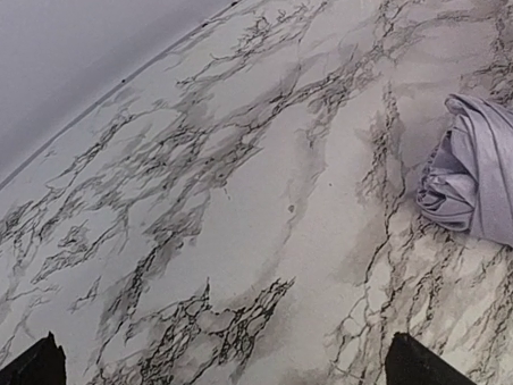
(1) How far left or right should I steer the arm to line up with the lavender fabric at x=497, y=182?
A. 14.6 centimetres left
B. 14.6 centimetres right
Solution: B
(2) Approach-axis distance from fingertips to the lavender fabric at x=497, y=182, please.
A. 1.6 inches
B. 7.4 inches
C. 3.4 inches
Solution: C
